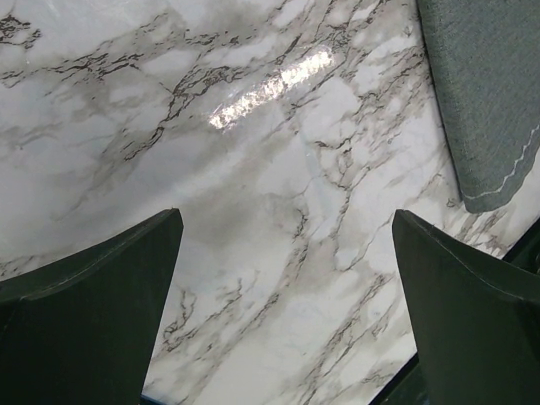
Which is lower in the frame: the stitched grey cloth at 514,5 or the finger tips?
The finger tips.

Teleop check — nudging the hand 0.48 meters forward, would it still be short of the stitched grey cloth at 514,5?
No.

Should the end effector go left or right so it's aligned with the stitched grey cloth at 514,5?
right

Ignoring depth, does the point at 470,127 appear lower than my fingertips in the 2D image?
No.

